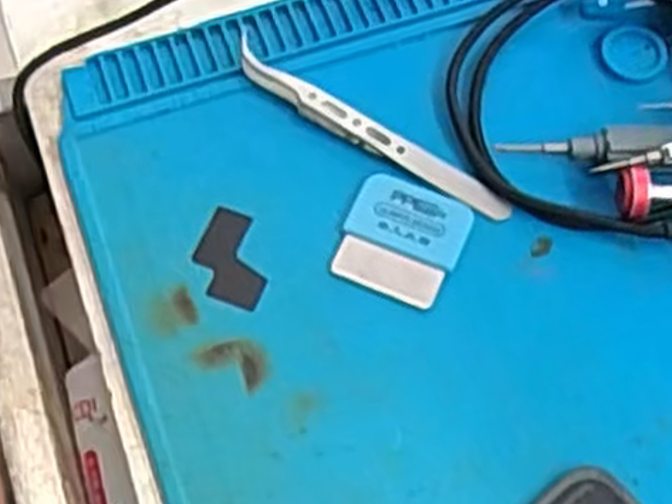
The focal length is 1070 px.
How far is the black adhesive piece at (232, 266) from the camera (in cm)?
35.4
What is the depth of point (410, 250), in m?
0.35
